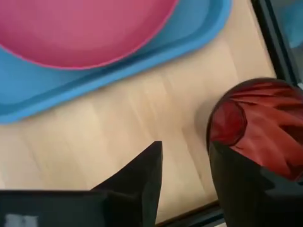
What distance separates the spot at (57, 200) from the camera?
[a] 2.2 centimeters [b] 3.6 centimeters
b
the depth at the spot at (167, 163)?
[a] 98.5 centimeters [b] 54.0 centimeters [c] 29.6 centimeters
c
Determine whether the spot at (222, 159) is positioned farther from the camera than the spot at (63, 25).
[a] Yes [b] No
b
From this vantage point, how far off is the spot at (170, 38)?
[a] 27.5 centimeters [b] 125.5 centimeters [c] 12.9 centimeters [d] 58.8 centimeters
a
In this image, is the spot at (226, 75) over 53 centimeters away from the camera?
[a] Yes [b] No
b
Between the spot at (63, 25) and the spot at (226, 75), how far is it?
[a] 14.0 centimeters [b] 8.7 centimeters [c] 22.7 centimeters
c
